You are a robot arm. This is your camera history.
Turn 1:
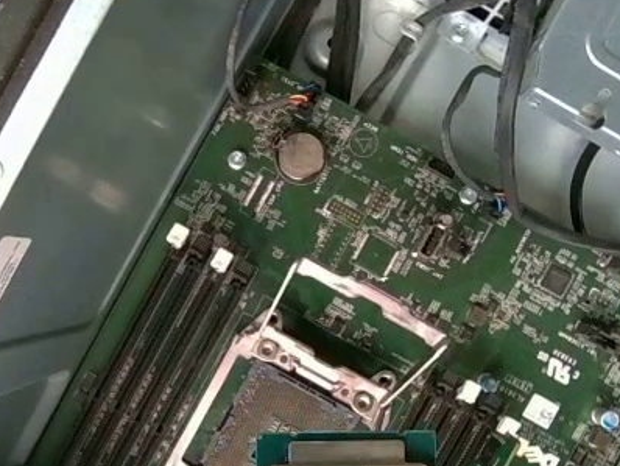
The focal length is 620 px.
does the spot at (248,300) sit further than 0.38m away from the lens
No.
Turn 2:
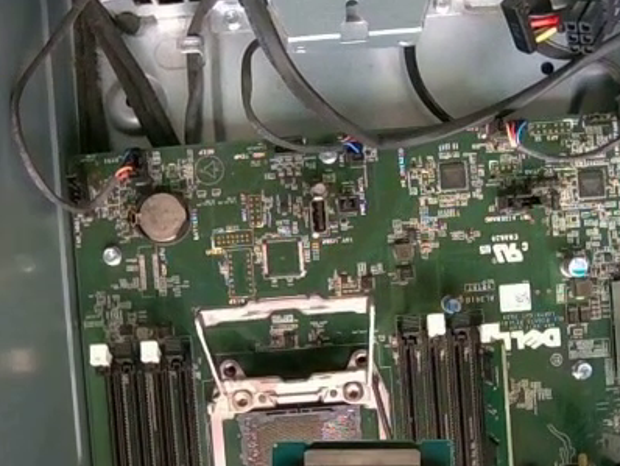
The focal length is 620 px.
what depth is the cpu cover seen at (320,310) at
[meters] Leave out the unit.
0.258
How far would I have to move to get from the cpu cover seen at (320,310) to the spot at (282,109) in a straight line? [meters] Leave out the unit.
0.092
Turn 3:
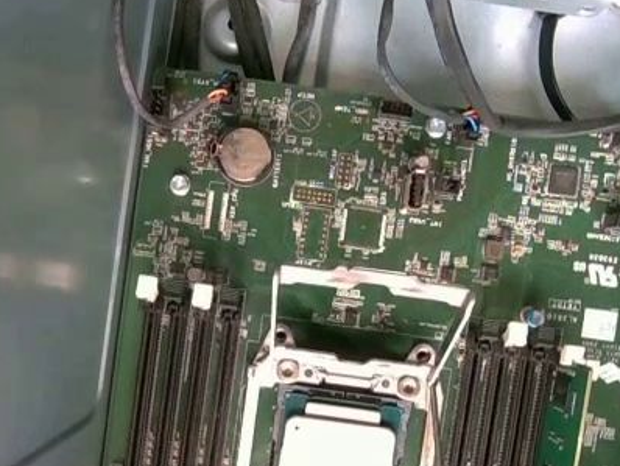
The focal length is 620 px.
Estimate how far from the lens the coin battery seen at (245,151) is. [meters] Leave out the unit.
0.236
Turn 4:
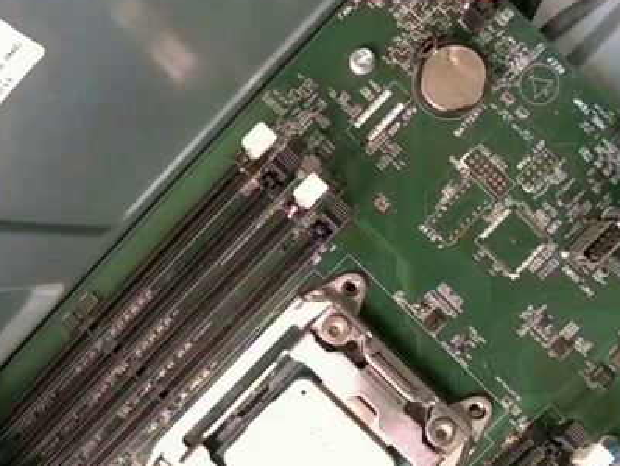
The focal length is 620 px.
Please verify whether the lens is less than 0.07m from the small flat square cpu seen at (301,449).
No.
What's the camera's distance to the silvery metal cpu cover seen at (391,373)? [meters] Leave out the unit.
0.187
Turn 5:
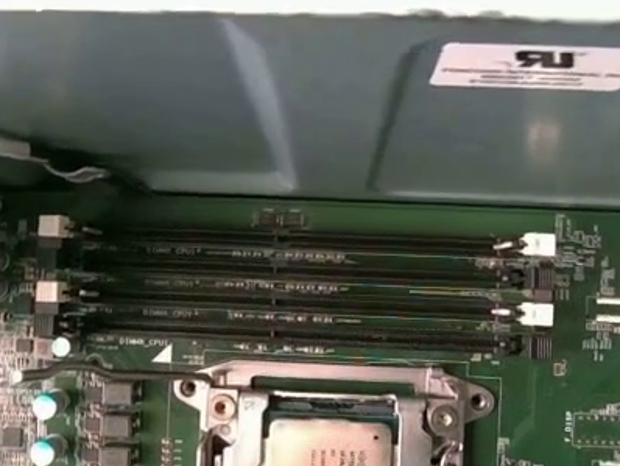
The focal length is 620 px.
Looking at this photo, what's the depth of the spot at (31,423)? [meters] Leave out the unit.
0.200
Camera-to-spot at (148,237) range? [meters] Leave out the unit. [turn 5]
0.204
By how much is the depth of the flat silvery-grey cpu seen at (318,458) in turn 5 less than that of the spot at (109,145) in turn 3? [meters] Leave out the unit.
0.029
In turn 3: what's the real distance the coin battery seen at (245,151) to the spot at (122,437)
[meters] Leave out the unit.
0.121
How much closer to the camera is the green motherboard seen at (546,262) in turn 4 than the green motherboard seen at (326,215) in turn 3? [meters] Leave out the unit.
0.048
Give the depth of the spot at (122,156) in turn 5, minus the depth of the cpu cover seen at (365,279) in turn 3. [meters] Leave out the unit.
-0.059
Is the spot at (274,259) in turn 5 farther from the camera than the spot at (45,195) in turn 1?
Yes.
